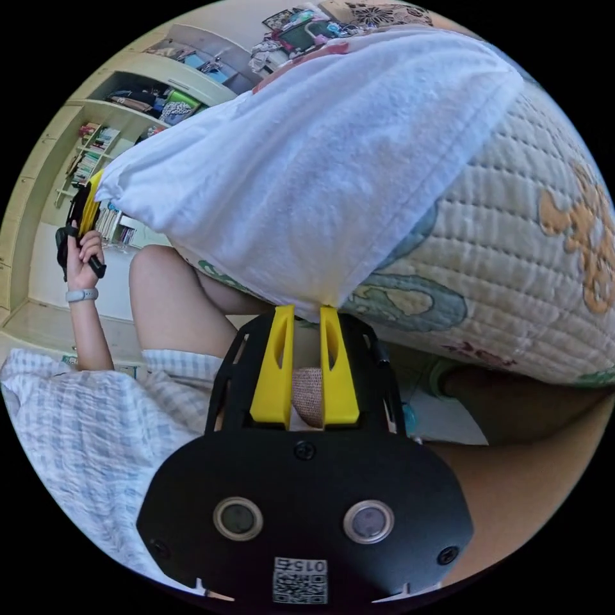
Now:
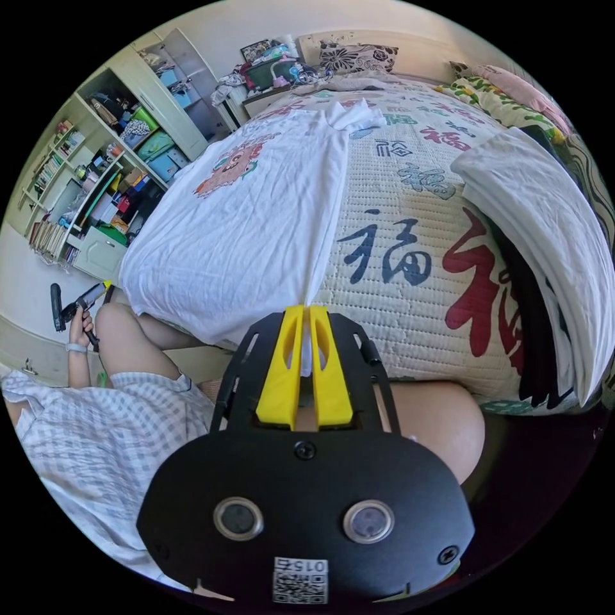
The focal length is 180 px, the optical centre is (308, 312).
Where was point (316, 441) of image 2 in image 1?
on the gripper
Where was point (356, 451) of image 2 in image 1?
on the gripper
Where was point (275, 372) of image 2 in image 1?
moved
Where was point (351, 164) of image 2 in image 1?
out of view
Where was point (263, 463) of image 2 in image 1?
on the gripper
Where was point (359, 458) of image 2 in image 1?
on the gripper
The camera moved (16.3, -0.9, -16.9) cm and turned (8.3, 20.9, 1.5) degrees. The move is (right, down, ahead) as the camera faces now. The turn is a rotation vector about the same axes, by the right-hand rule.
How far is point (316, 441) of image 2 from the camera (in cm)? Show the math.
In image 1: it moves with the camera, so can't triangulate
Depth by eye ≈ 4.7 cm
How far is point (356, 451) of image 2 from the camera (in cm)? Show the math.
In image 1: it moves with the camera, so can't triangulate
Depth by eye ≈ 4.3 cm
